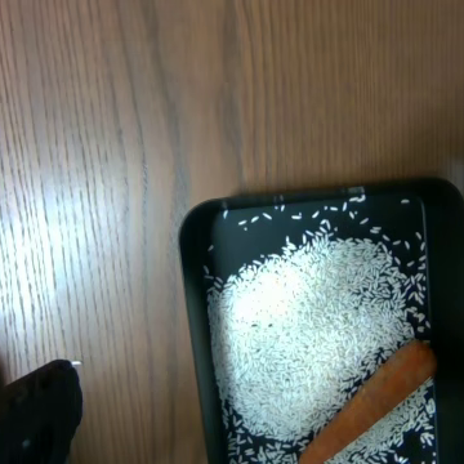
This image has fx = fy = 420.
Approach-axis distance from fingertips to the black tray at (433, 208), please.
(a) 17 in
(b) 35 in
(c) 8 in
c
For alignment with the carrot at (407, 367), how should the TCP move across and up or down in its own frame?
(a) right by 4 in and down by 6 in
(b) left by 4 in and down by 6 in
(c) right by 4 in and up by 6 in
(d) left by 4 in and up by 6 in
a
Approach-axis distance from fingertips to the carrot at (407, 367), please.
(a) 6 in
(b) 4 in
a
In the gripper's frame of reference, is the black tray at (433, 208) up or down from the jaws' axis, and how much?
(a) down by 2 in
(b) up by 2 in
a
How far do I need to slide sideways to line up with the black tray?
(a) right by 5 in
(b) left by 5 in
a
